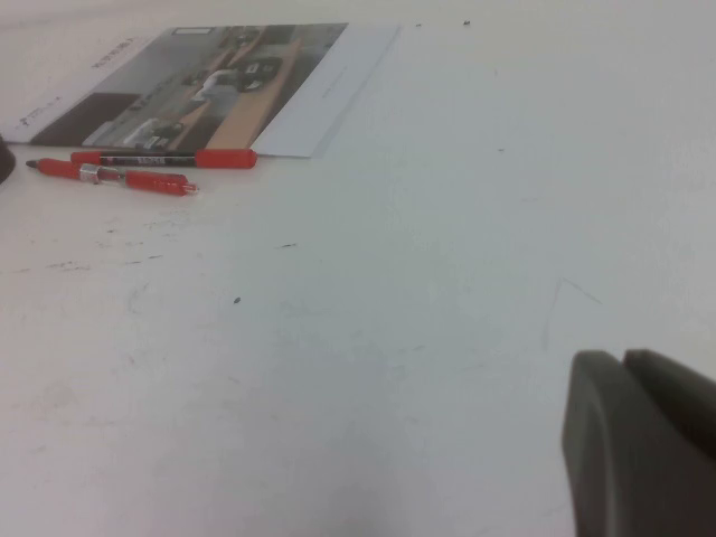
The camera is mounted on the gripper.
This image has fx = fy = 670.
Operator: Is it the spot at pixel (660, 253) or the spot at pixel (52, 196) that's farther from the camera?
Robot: The spot at pixel (52, 196)
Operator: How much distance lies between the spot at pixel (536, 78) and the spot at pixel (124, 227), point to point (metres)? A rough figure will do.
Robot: 0.30m
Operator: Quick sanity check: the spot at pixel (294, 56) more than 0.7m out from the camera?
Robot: No
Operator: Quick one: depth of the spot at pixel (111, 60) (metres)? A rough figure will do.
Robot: 0.64m
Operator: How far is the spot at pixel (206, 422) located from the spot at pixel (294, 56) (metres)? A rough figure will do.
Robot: 0.38m
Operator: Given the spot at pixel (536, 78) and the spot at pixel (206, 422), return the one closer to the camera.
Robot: The spot at pixel (206, 422)
